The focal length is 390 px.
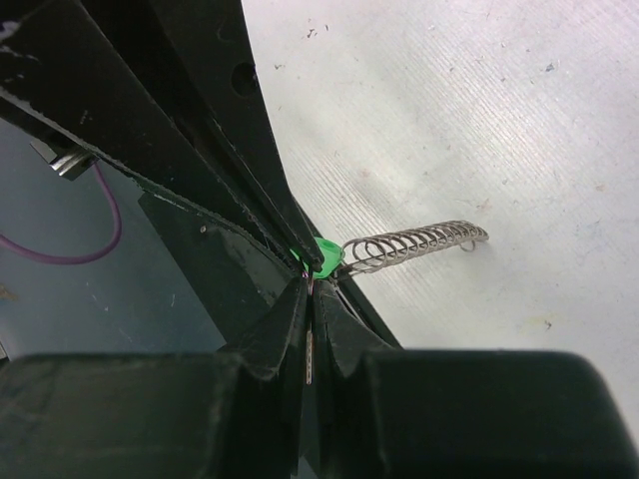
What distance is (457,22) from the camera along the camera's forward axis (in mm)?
306

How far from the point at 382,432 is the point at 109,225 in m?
0.522

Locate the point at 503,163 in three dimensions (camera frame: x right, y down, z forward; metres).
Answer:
(0.143, -0.058, 0.300)

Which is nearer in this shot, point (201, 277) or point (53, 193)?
point (201, 277)

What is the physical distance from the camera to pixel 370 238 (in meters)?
0.347

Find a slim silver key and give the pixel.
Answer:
[310, 357]

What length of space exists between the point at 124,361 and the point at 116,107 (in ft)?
0.232

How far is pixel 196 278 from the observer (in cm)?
43.2

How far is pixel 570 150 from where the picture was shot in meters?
0.282

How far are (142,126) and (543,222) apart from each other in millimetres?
291

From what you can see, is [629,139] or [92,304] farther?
[92,304]

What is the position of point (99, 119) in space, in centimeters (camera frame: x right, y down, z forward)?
(-4.7, -2.6, 8.4)

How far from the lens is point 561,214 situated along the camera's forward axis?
11.29 inches

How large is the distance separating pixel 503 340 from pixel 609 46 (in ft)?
0.735

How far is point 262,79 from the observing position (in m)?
0.382

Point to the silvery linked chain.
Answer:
[419,243]

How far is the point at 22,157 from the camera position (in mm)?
544

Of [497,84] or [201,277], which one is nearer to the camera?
[497,84]

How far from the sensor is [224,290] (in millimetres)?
418
